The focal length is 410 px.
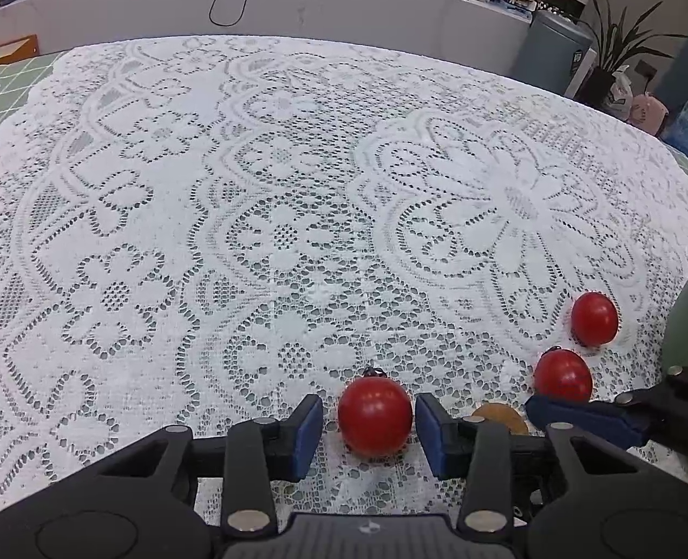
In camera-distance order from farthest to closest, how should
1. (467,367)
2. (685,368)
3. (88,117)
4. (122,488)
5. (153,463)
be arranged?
(88,117)
(467,367)
(685,368)
(153,463)
(122,488)

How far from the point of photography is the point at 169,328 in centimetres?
17.9

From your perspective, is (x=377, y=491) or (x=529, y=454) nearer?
(x=529, y=454)

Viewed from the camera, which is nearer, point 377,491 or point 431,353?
point 377,491

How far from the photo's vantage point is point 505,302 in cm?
22.4

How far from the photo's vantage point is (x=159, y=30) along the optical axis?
1.276 meters

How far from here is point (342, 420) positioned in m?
0.151

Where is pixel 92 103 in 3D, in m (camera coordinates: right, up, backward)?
(-0.226, 0.160, -0.285)

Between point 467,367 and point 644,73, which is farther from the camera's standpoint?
point 644,73

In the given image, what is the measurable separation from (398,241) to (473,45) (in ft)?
5.403

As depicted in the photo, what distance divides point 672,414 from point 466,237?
17.0cm

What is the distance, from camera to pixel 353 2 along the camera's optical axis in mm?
1303

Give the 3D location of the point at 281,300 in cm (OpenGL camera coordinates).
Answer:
(-3.1, -1.0, -19.9)

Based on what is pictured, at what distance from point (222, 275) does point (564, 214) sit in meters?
0.264

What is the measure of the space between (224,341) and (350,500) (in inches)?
3.56

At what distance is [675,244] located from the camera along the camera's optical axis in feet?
1.046

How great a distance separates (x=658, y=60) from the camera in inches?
63.24

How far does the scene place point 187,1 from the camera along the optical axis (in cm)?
120.5

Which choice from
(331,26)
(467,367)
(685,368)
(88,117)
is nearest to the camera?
(685,368)

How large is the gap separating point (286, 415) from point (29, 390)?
0.129m

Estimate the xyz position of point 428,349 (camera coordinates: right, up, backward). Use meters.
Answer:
(0.042, -0.035, -0.196)

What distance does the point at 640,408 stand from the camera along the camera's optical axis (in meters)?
0.117

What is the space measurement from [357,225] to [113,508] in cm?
20.4
